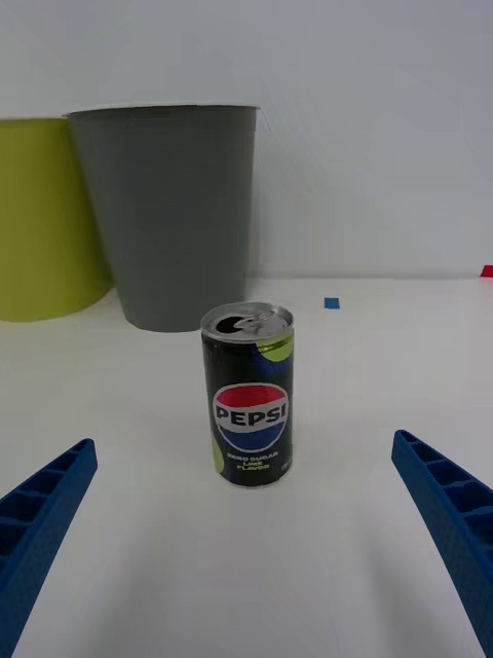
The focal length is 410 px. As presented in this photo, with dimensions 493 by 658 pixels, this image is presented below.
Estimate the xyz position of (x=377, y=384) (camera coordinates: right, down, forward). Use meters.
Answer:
(0.115, 0.045, 0.344)

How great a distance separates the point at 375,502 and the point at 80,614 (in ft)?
0.531

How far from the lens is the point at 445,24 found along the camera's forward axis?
0.461 meters

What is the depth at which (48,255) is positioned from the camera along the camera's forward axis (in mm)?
472

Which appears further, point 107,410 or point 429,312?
point 429,312

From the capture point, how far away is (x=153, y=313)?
448mm

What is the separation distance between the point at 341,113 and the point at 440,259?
0.247 meters

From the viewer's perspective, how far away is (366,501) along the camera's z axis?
0.765 feet

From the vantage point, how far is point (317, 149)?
1.751ft

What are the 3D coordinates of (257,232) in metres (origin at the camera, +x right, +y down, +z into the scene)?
(0.022, -0.145, 0.593)

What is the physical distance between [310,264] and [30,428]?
43.6 centimetres

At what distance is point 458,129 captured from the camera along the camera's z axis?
1.658 ft

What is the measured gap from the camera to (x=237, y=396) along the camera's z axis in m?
0.217

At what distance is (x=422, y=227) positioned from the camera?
565 millimetres

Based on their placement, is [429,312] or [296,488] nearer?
[296,488]

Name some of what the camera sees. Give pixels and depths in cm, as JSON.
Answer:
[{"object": "small black can", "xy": [250, 408], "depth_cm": 22.0}, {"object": "gray bin", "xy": [169, 211], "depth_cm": 39.1}, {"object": "light green bin", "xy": [42, 217], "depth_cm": 45.1}]

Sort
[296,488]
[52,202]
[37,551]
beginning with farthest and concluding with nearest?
1. [52,202]
2. [296,488]
3. [37,551]

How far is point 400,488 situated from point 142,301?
316 millimetres
